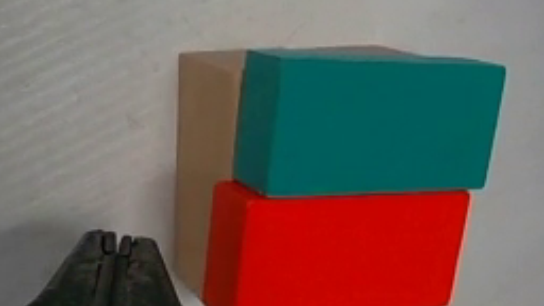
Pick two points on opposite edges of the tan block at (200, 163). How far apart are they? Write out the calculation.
True size ≈ 5.1 cm
Opposite edges: (188, 288), (212, 51)
Size in the image = √((212 − 188)² + (288 − 51)²) = 238 px
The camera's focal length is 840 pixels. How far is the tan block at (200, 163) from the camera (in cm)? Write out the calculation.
Distance = focal length × true size ÷ size in the image = 840 × 5.1 ÷ 238 = 18.0 cm
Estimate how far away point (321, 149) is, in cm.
14.6
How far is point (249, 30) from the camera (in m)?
0.176
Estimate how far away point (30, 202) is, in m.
0.167
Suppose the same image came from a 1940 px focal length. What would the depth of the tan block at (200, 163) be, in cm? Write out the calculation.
Distance = focal length × true size ÷ size in the image = 1940 × 5.1 ÷ 238 = 41.6 cm
